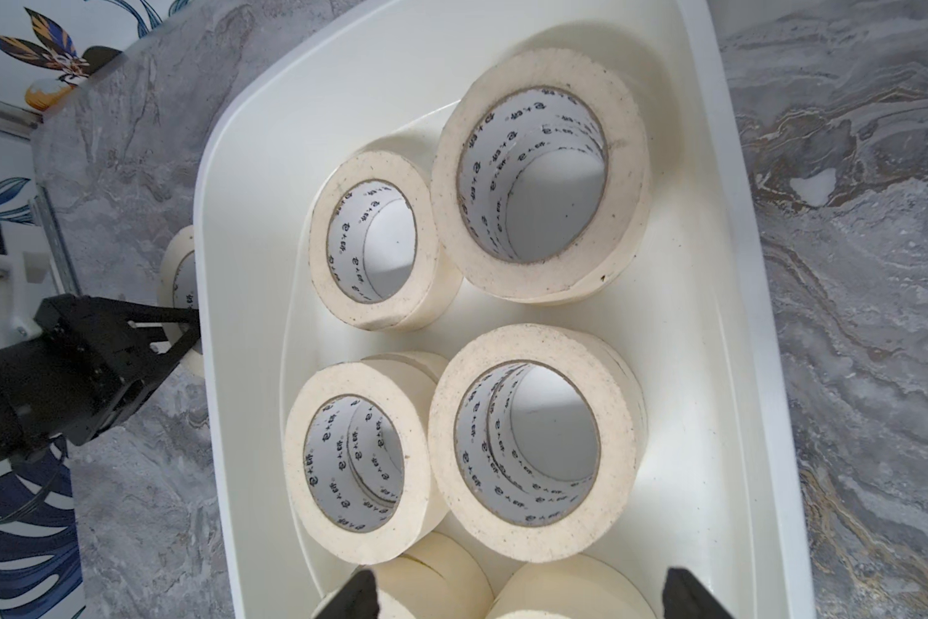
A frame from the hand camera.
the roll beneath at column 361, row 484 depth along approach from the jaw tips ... 17 cm.
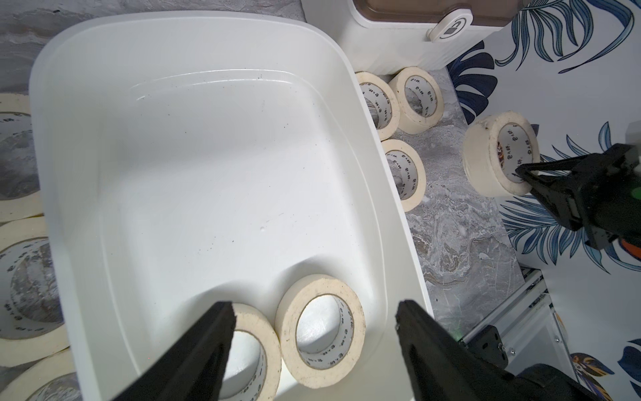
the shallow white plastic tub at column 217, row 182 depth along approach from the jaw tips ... 21 cm.
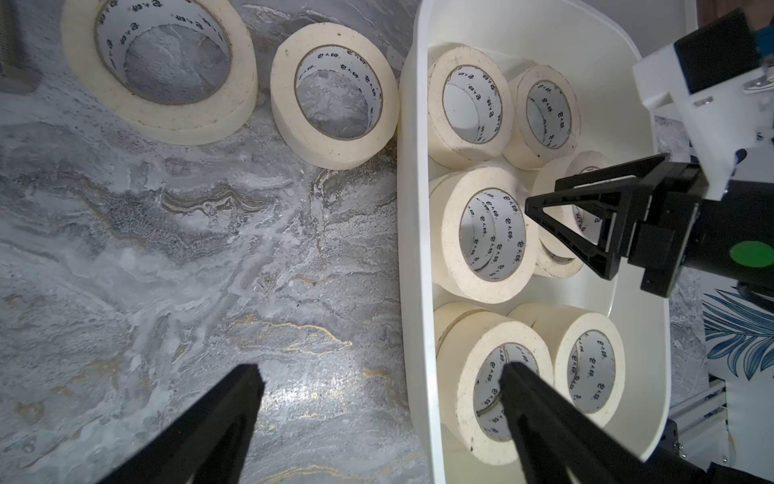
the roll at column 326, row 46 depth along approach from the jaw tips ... 22 cm.
